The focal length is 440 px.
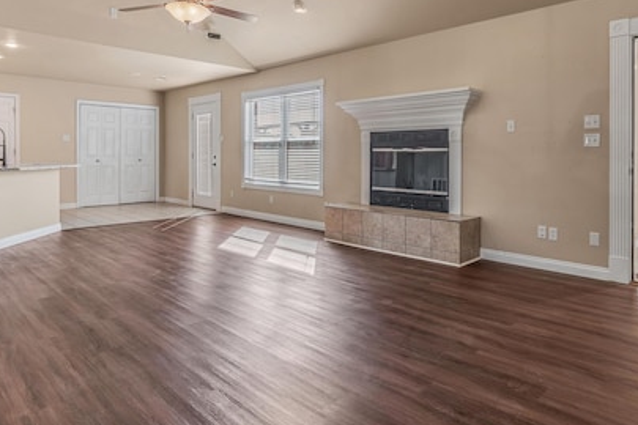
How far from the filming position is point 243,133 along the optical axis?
7841 mm

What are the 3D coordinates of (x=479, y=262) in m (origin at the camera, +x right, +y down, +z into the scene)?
(1.70, 0.50, 4.76)

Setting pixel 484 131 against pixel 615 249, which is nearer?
pixel 615 249

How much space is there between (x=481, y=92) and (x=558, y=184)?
49.1 inches

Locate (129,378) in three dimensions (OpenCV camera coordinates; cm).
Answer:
(-96, 83, 233)

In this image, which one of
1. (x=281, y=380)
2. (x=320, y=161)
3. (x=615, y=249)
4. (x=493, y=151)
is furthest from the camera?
(x=320, y=161)

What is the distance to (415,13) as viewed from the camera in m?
4.77

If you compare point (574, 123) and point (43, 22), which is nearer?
point (574, 123)

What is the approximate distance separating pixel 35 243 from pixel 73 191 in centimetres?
352

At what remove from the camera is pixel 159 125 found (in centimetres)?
990

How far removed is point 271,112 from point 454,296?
15.9ft

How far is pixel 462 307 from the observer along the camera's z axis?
336 cm

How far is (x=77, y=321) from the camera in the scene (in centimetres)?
307

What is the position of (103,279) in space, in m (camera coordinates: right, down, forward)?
(-1.95, 0.59, 4.08)

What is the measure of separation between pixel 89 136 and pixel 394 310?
7.96 meters

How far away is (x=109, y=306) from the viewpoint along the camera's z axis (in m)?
3.38

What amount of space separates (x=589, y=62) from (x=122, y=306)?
4.49 metres

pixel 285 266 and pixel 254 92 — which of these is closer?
pixel 285 266

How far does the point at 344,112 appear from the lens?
20.2 ft

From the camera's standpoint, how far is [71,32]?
5.42 metres

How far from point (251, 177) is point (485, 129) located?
4.41 m

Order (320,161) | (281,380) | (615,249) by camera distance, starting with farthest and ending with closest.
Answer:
(320,161) → (615,249) → (281,380)

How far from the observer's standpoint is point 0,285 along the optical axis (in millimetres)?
3885
